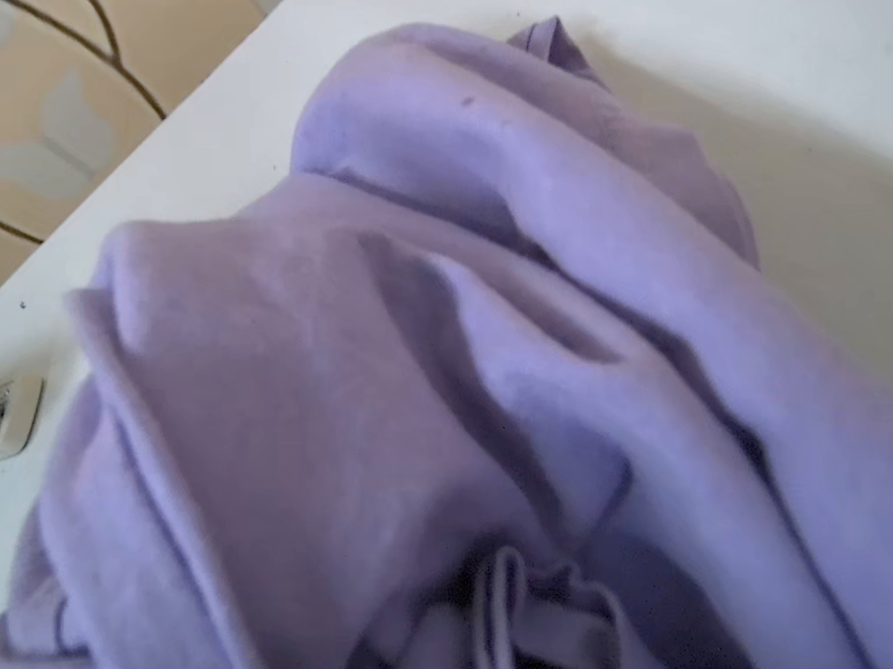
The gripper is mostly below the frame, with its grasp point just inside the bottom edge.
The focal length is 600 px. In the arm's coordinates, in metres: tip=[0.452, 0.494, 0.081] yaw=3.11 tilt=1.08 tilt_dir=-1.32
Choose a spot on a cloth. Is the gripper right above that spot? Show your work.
Cloth: at (449, 297)
Going straight down, the gripper lands at: (369, 665)
Gap right in the picture ≈ 0.020 m
Gap up in the picture ≈ 0.057 m
Picture right, in the arm's axes = (cos(yaw), sin(yaw)) = (cos(3.11), sin(3.11)) = (-1.000, 0.032)
Picture up, in the arm's axes = (-sin(yaw), cos(yaw)) = (-0.032, -1.000)
Move = gap right × picture right + gap up × picture up = 0.020 × (-1.000, 0.032) + 0.057 × (-0.032, -1.000) = (-0.022, -0.056) m
New position = tip + move = (0.452, 0.494) + (-0.022, -0.056) = (0.430, 0.438) m
Length of the move = √((-0.022)² + (-0.056)²) = 0.060 m
Lined up (within 0.02 m)? 0.060 ≥ 0.02, so no
